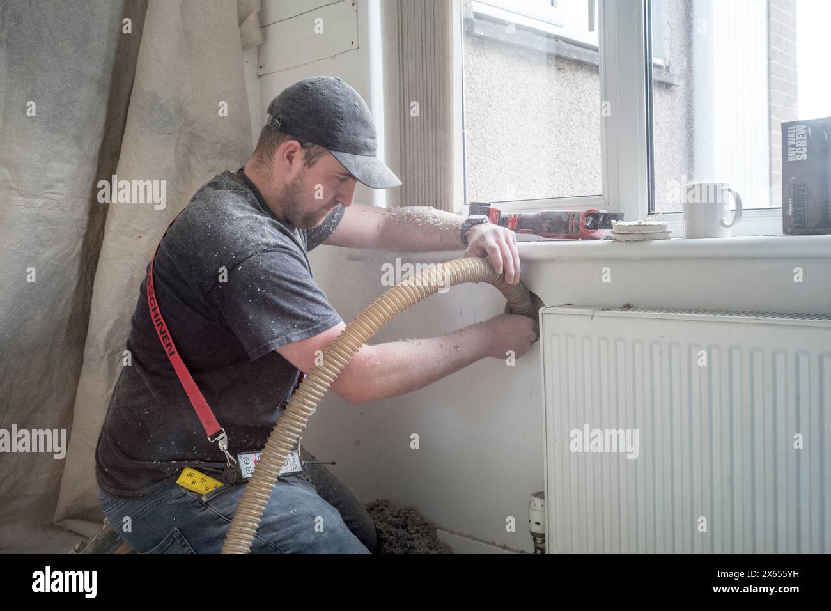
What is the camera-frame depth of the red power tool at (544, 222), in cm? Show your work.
Opposite edges: (467, 212), (622, 221)
True size across the line of sight ≈ 35.1 cm
Size in the image = √((622 - 467)² + (221 - 212)²) = 155 px
Focal length ≈ 640 px
Distance from the camera = focal length · true size / size in the image = 640 · 35.1 / 155 = 144.9 cm
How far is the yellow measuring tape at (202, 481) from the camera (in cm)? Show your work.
Opposite edges: (183, 468), (222, 486)
True size across the line of sight ≈ 8.1 cm
Size in the image = √((222 - 183)² + (486 - 468)²) = 43 px
Distance from the camera = focal length · true size / size in the image = 640 · 8.1 / 43 = 120.6 cm
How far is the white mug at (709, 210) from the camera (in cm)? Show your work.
Opposite edges: (683, 209), (743, 209)
True size across the line of sight ≈ 11.5 cm
Size in the image = 743 - 683 = 60 px
Distance from the camera = focal length · true size / size in the image = 640 · 11.5 / 60 = 122.7 cm
